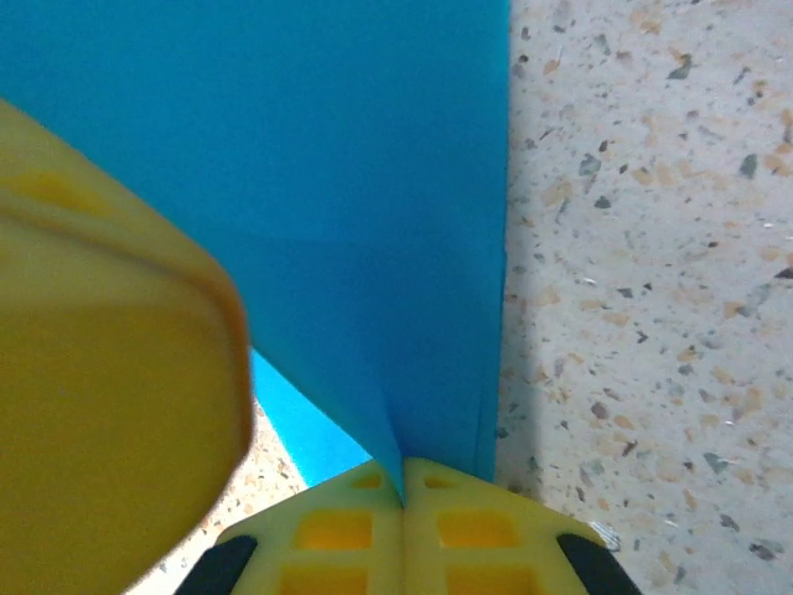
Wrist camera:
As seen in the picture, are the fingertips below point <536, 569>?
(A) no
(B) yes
(A) no
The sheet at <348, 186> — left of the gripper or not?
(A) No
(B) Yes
(B) Yes
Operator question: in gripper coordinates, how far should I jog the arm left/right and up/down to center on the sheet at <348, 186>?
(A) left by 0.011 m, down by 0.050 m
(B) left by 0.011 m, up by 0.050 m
(B) left by 0.011 m, up by 0.050 m
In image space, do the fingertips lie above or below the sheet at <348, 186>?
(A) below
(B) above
(A) below
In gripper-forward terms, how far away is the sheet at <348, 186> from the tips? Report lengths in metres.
0.030 m
